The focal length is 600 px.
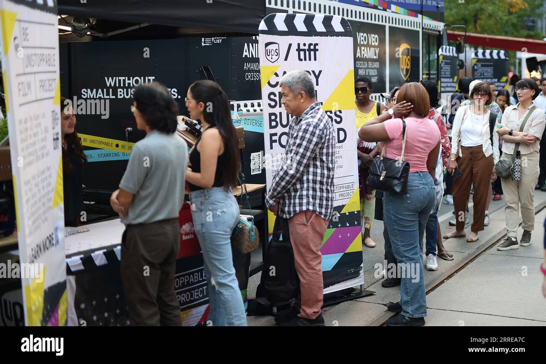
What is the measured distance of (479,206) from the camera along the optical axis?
7.53m

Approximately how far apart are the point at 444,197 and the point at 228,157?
23.8 ft

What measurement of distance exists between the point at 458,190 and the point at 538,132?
1.17m

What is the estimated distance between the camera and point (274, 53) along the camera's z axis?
197 inches

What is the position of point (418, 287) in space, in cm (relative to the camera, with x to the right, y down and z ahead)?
(117, 85, 481)

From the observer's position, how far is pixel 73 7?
13.2ft

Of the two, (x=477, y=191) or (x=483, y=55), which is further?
(x=483, y=55)

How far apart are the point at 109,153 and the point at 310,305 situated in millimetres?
3295

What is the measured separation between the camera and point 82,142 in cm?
681

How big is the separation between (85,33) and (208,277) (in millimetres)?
3577

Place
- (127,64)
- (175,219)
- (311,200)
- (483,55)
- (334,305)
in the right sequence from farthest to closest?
(483,55), (127,64), (334,305), (311,200), (175,219)

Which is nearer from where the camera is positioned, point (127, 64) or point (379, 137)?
point (379, 137)

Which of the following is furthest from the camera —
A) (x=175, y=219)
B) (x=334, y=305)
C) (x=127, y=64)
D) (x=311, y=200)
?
(x=127, y=64)

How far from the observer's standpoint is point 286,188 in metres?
4.48

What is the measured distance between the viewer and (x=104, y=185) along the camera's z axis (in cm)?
682

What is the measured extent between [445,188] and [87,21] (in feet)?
22.4

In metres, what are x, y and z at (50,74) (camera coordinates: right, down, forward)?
(-1.24, -0.60, 3.33)

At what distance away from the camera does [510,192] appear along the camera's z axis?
7.43 metres

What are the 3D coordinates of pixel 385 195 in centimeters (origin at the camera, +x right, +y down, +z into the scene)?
(91, 11, 484)

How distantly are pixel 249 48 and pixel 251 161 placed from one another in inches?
49.2

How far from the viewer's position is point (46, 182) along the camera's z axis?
3.25 m

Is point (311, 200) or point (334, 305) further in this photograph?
point (334, 305)

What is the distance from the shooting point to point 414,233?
475 centimetres
